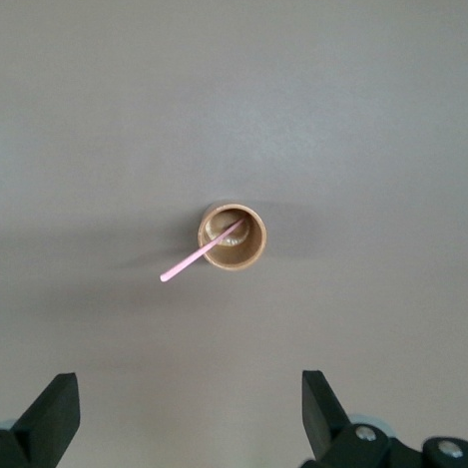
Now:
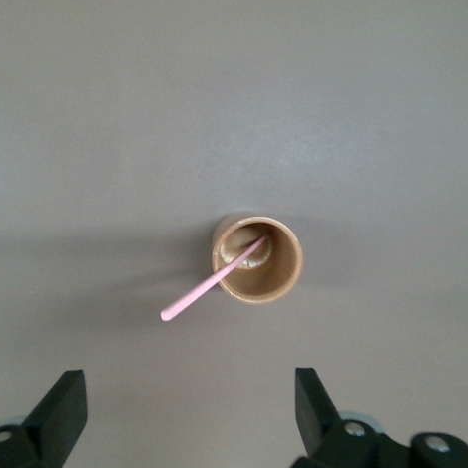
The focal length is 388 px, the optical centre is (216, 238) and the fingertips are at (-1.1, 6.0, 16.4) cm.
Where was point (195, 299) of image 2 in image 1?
[184, 266]
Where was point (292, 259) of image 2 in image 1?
[260, 236]
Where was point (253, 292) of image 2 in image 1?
[232, 262]
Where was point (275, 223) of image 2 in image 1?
[245, 208]
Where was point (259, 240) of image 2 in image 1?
[237, 222]
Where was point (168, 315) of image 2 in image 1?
[165, 277]
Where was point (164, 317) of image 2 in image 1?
[162, 279]
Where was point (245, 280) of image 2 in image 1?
[228, 255]
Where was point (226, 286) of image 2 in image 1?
[209, 258]
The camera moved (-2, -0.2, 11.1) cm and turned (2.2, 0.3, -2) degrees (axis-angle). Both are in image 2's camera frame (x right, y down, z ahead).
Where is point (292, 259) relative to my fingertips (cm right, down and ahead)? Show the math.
Same point in image 1: (260, 236)
Lens distortion: small
Corrected for the turn = (260, 236) rotated by (-2.2, -0.3, 2) degrees = (258, 252)
Disparity in x = 258 - 292 = -34 px
Pixels from centre = 258 - 216 = 42 px
Depth = (focal length × move right - pixels from centre × move ahead) / disparity = (388 × (-2) - 42 × 11.1) / (-34) = (-776 - 466.2) / (-34) = -1242.2 / (-34) = 36.5 cm
Right of the camera = (x - centre x) × depth / focal length = (292 - 216) × 36.5 / 388 = 7.1 cm
Down from the camera = (y - centre y) × depth / focal length = (259 - 238) × 36.5 / 388 = 2.0 cm
From the fingertips = (right, down, depth) - fingertips = (7.1, 2.0, 36.5) - (-1.1, 6.0, 16.4) = (8.2, -4.0, 20.1) cm
Would the fingertips close on that exact spot? no
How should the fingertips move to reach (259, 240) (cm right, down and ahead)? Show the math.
Same point in image 1: (237, 222)
Lens distortion: small
Corrected for the turn = (237, 222) rotated by (-2.2, -0.3, 2) degrees = (235, 238)
Disparity in x = 235 - 259 = -24 px
Pixels from centre = 235 - 216 = 19 px
Depth = (focal length × move right - pixels from centre × move ahead) / disparity = (388 × (-2) - 19 × 11.1) / (-24) = (-776 - 210.9) / (-24) = -986.9 / (-24) = 41.1 cm
Right of the camera ≈ 4.7 cm
Down from the camera ≈ 0.3 cm
From the fingertips = (right, down, depth) - fingertips = (4.7, 0.3, 41.1) - (-1.1, 6.0, 16.4) = (5.8, -5.7, 24.7) cm
Would the fingertips close on that exact spot? no
